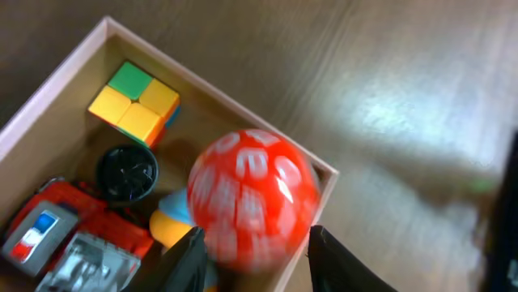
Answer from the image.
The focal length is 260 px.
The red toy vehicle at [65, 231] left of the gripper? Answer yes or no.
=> yes
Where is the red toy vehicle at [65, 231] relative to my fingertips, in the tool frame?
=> 0.124 m to the left, then 0.050 m down, then 0.055 m forward
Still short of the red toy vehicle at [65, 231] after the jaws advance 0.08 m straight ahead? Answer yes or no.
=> no
